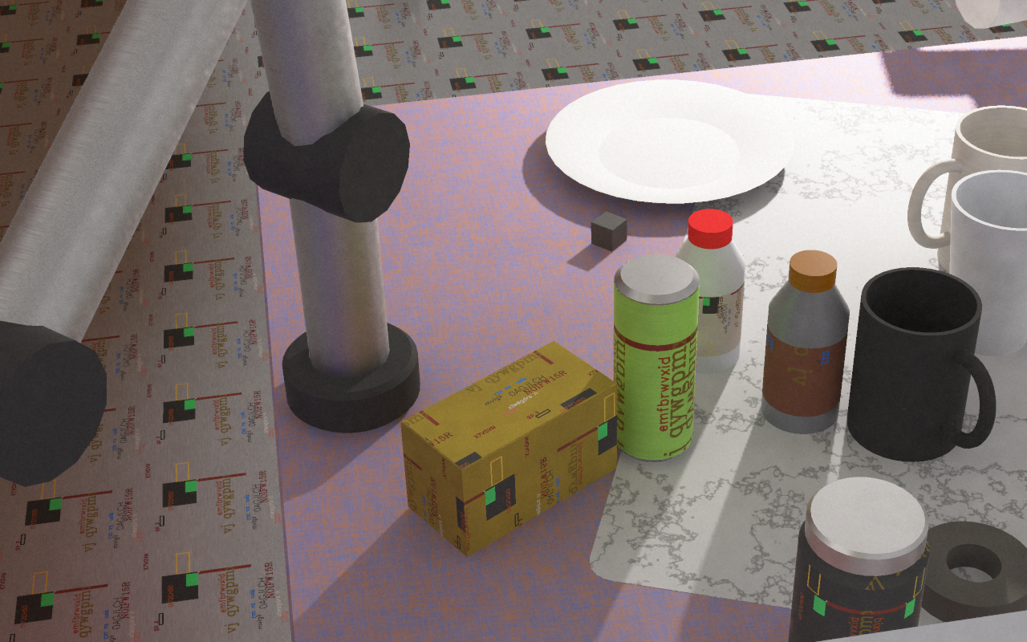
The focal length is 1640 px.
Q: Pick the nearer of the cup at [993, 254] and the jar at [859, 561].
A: jar
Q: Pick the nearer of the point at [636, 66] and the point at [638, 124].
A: point at [638, 124]
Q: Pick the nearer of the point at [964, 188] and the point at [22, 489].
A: point at [964, 188]
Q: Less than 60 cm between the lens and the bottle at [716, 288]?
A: No.
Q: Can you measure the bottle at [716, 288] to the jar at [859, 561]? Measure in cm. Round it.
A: 35
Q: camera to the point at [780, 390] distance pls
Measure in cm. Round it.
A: 108
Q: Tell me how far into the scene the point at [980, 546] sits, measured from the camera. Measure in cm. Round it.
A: 98
